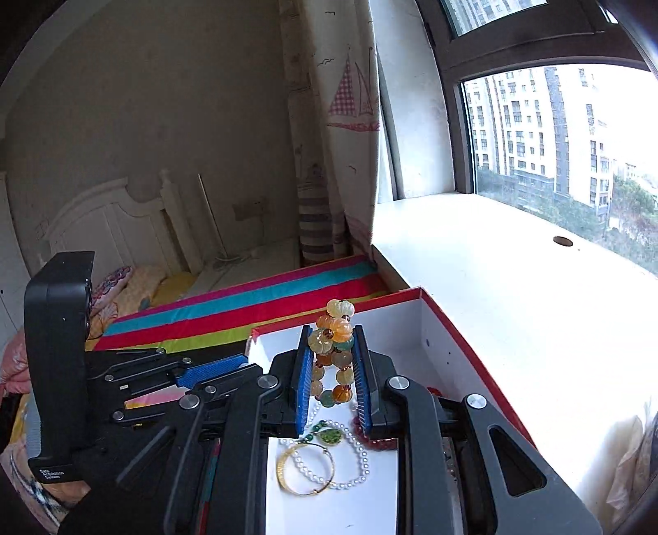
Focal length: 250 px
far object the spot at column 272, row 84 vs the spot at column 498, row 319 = the spot at column 272, row 84
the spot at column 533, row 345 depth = 19.5 cm
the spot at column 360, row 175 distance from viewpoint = 48.3 cm
